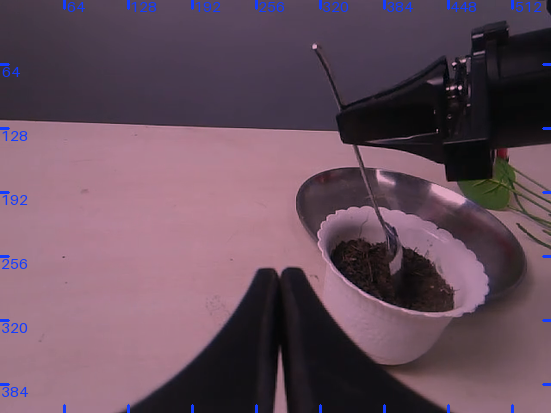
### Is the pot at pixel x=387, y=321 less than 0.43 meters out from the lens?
Yes.

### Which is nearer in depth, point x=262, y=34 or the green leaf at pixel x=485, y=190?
The green leaf at pixel x=485, y=190, I think.

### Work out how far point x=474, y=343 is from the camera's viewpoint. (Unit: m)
I'd say 0.379 meters.

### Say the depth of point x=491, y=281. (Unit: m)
0.441 meters.

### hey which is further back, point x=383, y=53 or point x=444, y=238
Point x=383, y=53 is the more distant one.

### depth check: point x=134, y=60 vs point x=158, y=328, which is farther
Point x=134, y=60, I'd say.

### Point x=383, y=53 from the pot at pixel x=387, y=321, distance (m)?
approx 0.820 meters

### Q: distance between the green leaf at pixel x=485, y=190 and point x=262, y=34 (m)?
roughly 0.558 meters

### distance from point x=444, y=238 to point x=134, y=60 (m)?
Looks like 0.733 meters.

